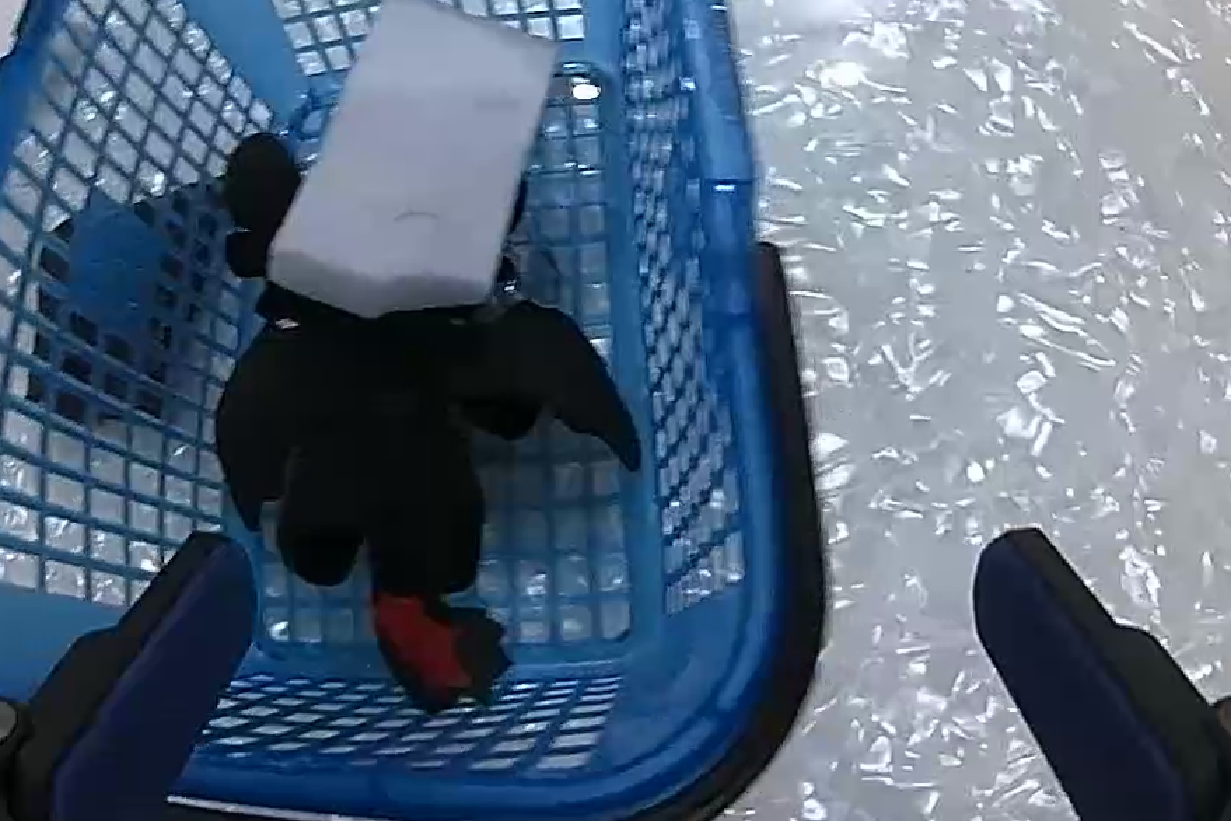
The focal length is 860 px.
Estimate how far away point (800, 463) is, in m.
0.125
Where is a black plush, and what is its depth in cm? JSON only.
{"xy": [390, 443], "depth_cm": 21.5}
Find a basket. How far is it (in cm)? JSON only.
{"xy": [726, 233], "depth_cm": 14.2}
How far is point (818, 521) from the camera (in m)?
0.123
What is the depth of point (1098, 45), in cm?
31.5
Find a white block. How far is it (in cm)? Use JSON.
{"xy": [418, 163], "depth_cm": 20.6}
